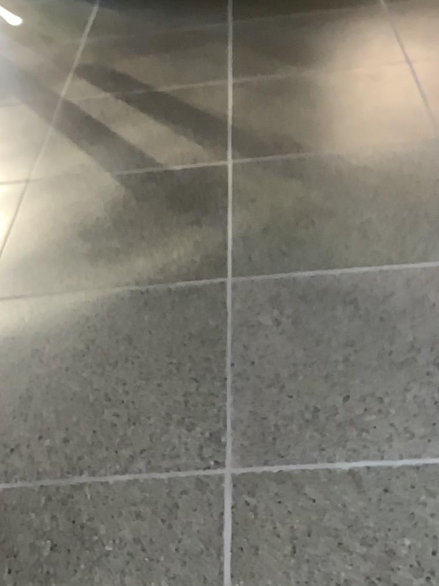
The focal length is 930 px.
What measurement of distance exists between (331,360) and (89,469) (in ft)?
2.00

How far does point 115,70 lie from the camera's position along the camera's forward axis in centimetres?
385

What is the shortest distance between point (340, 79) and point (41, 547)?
2233mm

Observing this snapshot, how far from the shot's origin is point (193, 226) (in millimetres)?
2757

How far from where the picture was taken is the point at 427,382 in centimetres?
212

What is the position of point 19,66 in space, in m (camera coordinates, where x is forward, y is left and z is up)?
(4.03, 0.88, 1.00)

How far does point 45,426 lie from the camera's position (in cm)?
214

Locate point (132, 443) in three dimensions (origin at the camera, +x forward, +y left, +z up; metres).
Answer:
(2.07, 0.19, -0.32)

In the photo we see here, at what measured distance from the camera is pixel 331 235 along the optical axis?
2630mm

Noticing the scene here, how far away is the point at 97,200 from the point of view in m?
2.95

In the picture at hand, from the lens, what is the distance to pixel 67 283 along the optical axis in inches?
102

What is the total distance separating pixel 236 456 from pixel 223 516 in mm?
161

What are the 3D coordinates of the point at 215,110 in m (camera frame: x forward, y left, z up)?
(3.42, 0.02, 0.68)

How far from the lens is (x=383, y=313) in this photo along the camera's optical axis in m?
2.34

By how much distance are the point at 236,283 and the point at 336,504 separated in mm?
785

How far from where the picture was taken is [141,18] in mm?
4361
